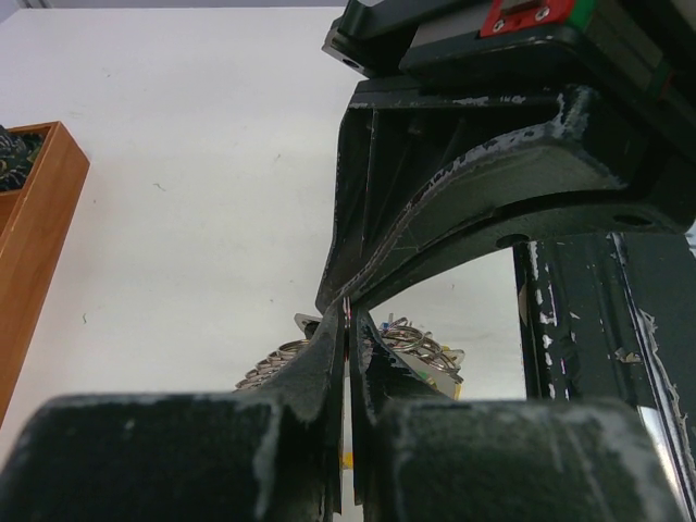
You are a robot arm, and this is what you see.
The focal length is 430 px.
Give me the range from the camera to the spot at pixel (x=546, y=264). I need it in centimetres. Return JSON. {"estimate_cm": 30.4}
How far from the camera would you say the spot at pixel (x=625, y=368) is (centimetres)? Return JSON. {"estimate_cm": 25.4}
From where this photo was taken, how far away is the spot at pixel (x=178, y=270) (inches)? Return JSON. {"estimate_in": 12.8}
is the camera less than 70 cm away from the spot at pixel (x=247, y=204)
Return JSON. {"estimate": true}
